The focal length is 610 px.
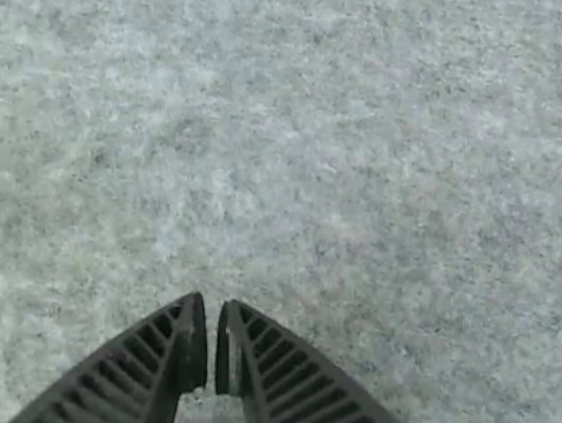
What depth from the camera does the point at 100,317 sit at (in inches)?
6.64

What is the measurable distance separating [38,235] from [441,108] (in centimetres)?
14.3

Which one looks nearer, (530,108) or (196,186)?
(196,186)

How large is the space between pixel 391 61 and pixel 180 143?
0.085 metres

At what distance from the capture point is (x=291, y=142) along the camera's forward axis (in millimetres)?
204

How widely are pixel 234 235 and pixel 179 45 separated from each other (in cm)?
7.3

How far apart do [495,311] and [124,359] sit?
0.417ft

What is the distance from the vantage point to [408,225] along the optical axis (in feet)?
0.657

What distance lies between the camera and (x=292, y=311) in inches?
7.12

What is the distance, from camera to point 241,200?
192 mm

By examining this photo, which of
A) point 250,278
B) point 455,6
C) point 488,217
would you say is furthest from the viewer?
point 455,6

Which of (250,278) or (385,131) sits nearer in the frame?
(250,278)

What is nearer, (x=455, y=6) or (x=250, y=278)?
(x=250, y=278)

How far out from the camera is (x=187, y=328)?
0.387 ft

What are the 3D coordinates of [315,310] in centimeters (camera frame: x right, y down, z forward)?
(1.0, 2.9, 18.2)

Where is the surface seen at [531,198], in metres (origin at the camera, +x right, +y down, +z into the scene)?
(0.084, -0.004, 0.213)

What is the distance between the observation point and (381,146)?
211 mm

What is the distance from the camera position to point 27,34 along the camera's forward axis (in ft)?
0.660

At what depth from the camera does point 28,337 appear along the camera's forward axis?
163mm

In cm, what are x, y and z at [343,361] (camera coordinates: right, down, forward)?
(1.8, 4.3, 17.9)

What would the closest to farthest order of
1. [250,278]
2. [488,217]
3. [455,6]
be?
[250,278] → [488,217] → [455,6]

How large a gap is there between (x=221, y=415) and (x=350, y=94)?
116 mm

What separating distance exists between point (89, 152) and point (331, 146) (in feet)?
0.261
